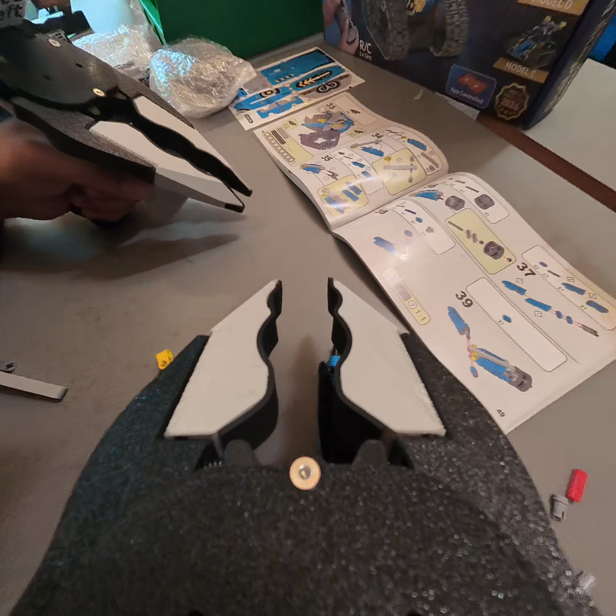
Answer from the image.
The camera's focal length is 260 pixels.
The vector from the surface at (188, 418) to the surface at (254, 156) has a length of 0.298 m.
Given the surface at (352, 236) and the surface at (450, 441), the farther one from the lens is the surface at (352, 236).
Taking depth into account, the surface at (352, 236) and the surface at (516, 323) are 0.130 m apart.
Of the surface at (254, 156) and the surface at (188, 418), the shallower in depth is the surface at (188, 418).
